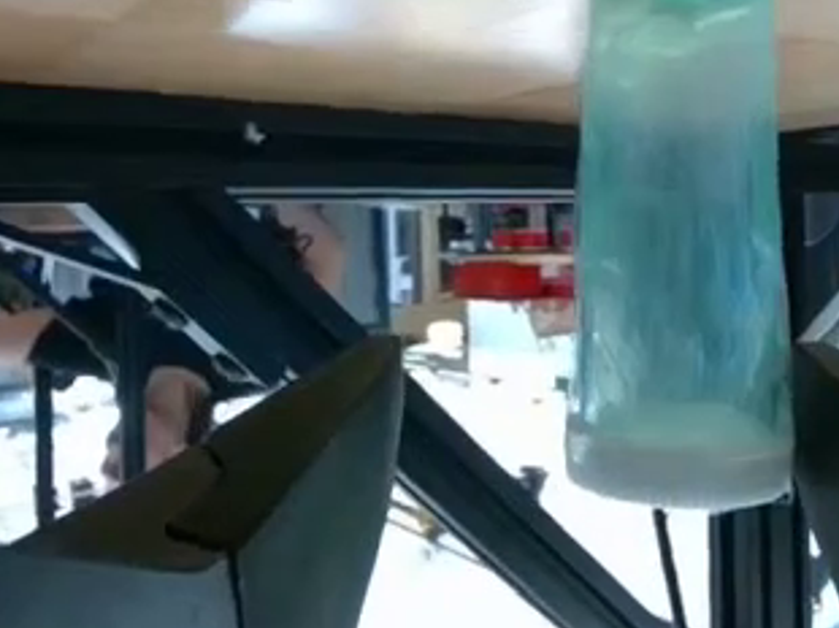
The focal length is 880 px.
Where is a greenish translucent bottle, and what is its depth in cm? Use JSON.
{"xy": [677, 228], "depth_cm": 10.0}
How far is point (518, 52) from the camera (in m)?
0.160
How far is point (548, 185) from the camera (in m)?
0.249
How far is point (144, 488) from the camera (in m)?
0.066
